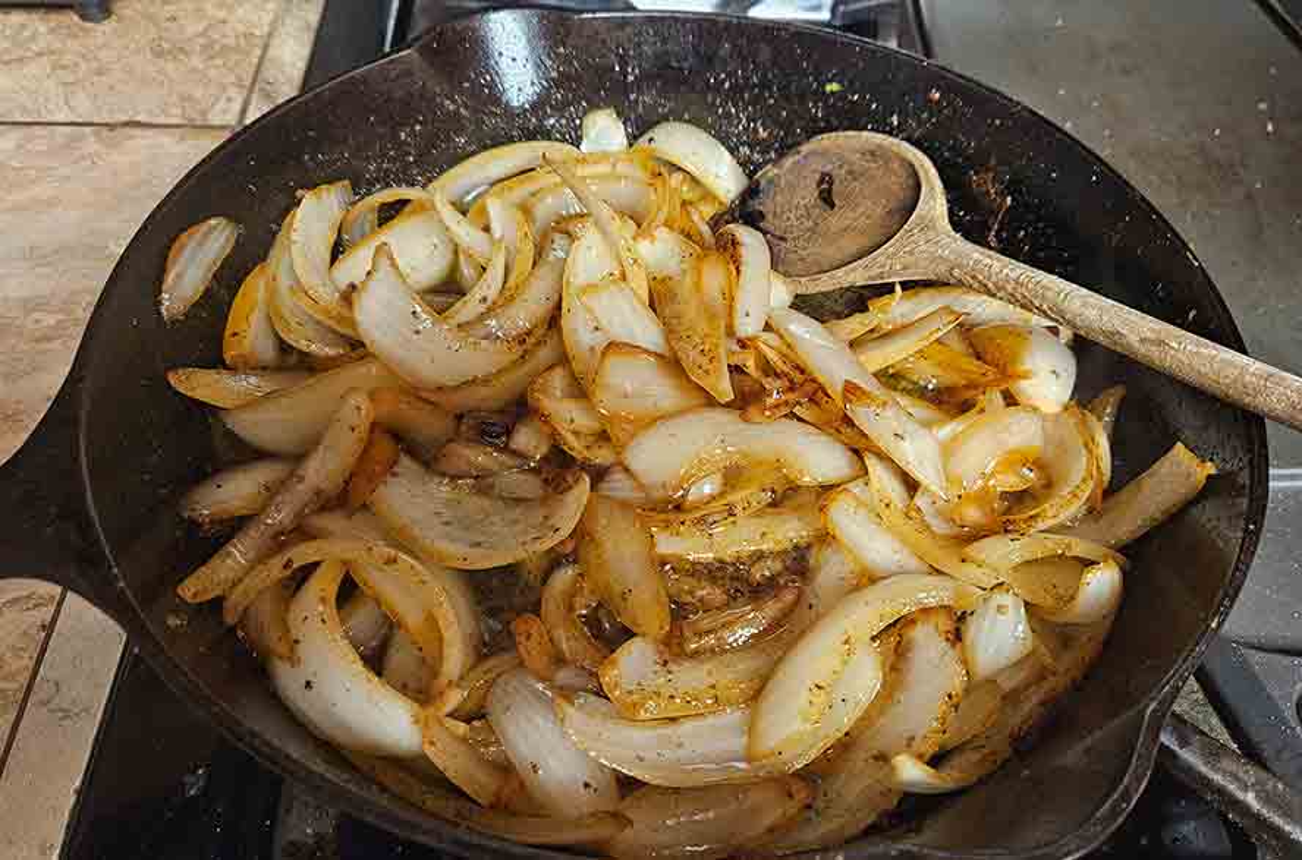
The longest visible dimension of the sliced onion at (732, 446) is 6.0 centimetres.
